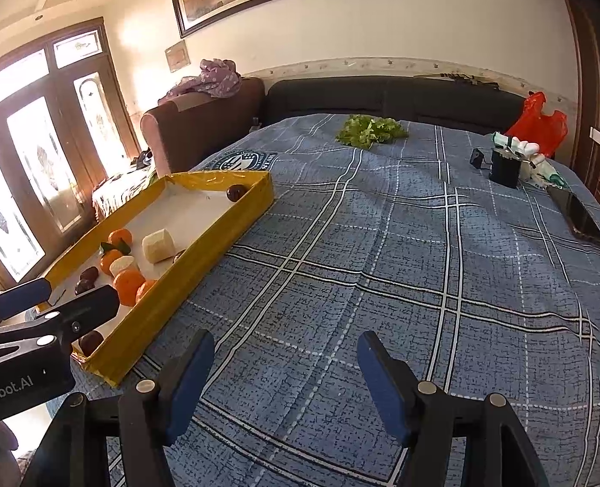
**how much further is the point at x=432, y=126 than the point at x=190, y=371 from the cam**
19.5in.

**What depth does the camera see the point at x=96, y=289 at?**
4.1in.

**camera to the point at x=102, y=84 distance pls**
81.0in.

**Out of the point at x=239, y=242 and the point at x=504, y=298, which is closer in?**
The point at x=504, y=298.

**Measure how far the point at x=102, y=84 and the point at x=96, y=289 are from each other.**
141.8in.

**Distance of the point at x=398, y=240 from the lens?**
10.5in.

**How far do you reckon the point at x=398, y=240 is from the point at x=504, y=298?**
5.0in.

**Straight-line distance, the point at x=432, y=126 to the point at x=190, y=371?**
28.3in.

